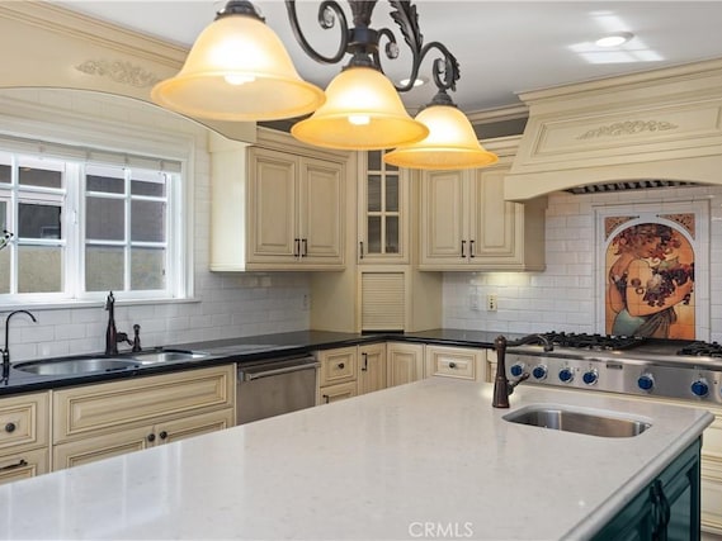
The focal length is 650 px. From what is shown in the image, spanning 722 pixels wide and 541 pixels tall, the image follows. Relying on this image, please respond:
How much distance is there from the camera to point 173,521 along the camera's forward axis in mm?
1263

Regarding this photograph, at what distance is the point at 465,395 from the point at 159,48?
2.26 meters

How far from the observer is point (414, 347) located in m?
4.34

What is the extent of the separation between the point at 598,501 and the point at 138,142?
3223 millimetres

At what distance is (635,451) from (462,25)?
2.12 meters

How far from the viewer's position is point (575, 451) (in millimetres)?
1742

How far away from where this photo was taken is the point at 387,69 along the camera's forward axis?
368 centimetres

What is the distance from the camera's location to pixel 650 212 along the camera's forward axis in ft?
13.3

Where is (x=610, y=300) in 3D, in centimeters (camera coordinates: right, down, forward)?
(162, 20, 420)

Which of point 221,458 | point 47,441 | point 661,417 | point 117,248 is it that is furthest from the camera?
point 117,248

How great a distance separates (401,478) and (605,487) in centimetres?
46

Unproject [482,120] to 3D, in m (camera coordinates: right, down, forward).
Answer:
(0.87, -1.07, 4.62)

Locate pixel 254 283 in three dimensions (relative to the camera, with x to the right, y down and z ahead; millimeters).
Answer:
(-734, 87, 4447)

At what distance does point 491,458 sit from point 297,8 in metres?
2.08

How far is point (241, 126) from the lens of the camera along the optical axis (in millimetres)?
3758

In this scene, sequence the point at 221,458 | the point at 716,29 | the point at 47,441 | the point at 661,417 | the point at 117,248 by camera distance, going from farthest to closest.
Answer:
the point at 117,248, the point at 716,29, the point at 47,441, the point at 661,417, the point at 221,458

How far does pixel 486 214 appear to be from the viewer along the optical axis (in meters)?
4.42

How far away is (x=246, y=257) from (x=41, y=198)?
3.83ft

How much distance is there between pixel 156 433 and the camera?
3031mm

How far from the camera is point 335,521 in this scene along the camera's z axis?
4.16 feet

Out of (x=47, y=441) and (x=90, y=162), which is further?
(x=90, y=162)

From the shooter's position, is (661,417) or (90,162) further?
(90,162)

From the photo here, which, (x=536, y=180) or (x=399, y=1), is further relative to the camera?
(x=536, y=180)
